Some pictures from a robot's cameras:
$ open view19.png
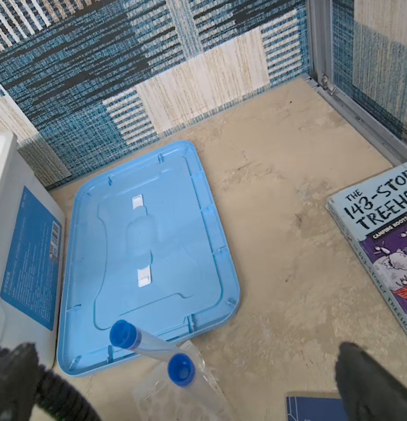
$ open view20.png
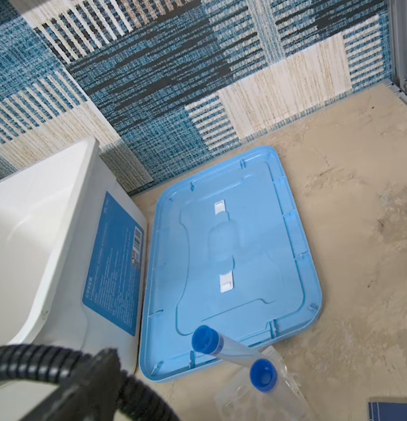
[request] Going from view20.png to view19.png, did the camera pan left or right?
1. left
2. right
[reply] 2. right
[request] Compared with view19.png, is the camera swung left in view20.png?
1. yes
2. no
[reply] 1. yes
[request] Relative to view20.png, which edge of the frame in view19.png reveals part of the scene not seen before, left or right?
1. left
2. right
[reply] 2. right
